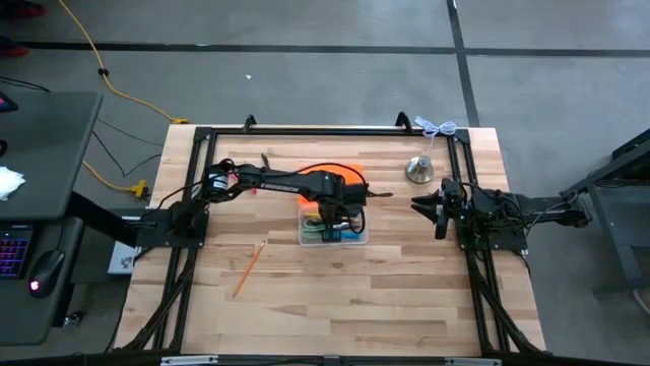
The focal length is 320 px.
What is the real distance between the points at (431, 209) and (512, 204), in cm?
19.7
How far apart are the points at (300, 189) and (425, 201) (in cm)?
38.0
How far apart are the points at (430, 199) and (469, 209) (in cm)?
10.8
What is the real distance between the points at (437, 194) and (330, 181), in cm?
31.7
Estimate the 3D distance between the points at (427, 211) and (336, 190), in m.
0.27
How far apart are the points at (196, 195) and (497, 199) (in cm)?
72.3
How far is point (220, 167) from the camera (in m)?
0.75
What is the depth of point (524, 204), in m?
0.82
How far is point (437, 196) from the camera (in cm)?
90.0
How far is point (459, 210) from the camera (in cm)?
85.2
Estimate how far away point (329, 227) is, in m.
0.91
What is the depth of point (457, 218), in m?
0.86
